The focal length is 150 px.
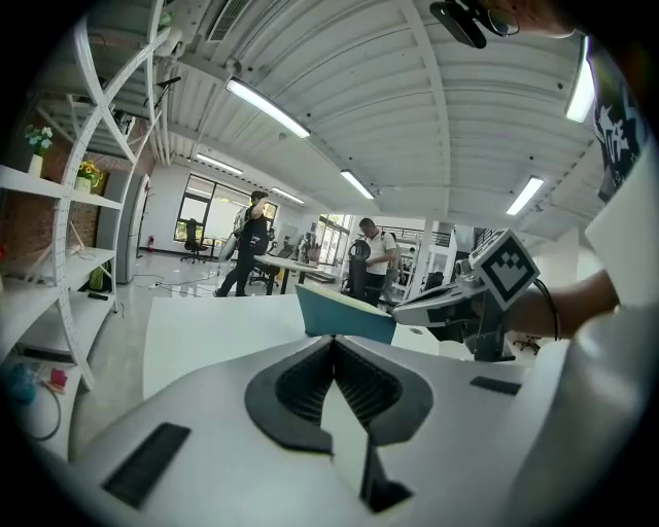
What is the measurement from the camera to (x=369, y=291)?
178.3cm

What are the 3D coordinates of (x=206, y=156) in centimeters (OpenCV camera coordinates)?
(-273.2, -231.0, 251.1)

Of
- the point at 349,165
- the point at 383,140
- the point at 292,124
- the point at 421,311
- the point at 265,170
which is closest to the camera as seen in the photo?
the point at 421,311

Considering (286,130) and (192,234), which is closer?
(286,130)

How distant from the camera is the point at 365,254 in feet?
4.06

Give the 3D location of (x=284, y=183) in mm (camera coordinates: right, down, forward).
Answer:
(-1241, -2128, 3925)

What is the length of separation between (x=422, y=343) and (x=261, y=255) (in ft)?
7.04

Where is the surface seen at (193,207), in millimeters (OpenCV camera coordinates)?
(-4173, -1640, 3698)

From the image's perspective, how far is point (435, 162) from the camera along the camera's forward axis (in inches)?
79.79

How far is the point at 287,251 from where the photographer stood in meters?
3.43

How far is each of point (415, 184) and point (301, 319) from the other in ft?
11.44

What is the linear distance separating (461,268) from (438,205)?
169.93 inches

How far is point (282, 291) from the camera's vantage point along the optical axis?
238.2 cm

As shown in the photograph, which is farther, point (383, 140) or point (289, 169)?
point (289, 169)

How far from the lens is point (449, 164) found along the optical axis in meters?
1.75

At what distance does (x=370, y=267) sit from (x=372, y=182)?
2.48 m

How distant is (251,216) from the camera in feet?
6.40

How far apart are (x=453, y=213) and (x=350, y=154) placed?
309.8 centimetres

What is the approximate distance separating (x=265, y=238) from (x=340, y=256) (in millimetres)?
3229

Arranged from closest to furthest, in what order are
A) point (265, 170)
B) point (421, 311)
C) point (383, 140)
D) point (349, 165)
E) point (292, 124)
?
point (421, 311) → point (292, 124) → point (383, 140) → point (349, 165) → point (265, 170)

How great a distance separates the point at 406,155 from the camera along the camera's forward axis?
215.2 cm

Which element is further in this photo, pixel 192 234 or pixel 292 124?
pixel 192 234

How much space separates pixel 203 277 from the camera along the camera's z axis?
262.2cm
